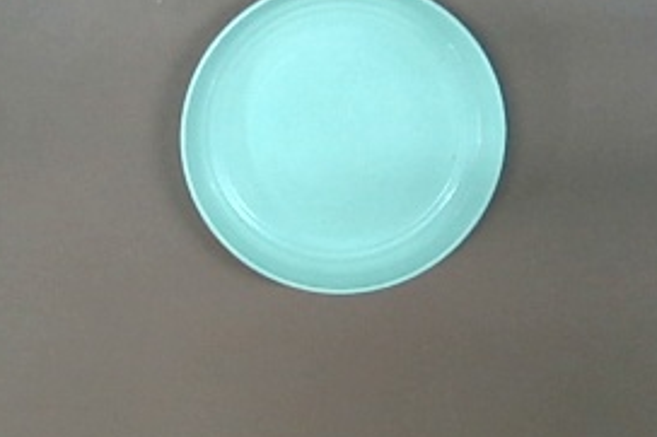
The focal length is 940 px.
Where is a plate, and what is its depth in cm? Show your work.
Location: (344, 119)
Opposite edges: (182, 135), (506, 135)
Size in pixels = 506 - 182 = 324 px
Real size ~ 19.9 cm
Depth = focal length * real size / size in pixels = 940 * 19.9 / 324 = 57.7 cm
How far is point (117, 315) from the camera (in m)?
0.63
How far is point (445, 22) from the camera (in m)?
0.56
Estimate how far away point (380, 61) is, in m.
0.58
